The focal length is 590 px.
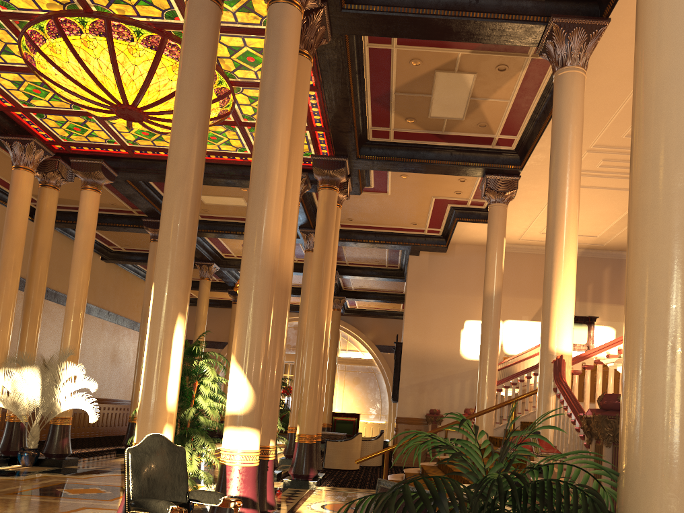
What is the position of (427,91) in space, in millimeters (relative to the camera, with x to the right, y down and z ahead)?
(1262, -2441, 9290)

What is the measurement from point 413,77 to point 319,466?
22.2 feet

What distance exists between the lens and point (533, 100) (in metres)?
9.21

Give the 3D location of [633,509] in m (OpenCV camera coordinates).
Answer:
(1.05, 0.89, 1.89)

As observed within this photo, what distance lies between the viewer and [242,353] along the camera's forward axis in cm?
550

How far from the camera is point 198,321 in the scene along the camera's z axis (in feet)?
62.6

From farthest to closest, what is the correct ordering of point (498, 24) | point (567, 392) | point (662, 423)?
point (498, 24)
point (567, 392)
point (662, 423)

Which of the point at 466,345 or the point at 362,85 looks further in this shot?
the point at 466,345

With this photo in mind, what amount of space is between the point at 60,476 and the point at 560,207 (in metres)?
8.60

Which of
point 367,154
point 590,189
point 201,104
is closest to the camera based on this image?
point 201,104

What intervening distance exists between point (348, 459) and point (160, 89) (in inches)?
337

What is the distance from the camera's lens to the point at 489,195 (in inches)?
439

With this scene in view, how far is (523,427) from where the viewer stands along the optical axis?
385 inches

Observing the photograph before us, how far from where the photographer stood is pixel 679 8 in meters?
2.30

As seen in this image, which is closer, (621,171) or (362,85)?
(362,85)

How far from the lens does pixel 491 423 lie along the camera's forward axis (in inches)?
394

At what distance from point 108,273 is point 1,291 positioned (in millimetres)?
10279

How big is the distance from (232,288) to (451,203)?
12.2 metres

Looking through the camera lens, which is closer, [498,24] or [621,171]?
[498,24]

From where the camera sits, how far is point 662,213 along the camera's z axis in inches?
83.3

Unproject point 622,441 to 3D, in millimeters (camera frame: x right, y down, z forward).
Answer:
(1052, 676, 2026)

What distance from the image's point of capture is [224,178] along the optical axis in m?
12.6

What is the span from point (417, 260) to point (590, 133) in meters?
7.18
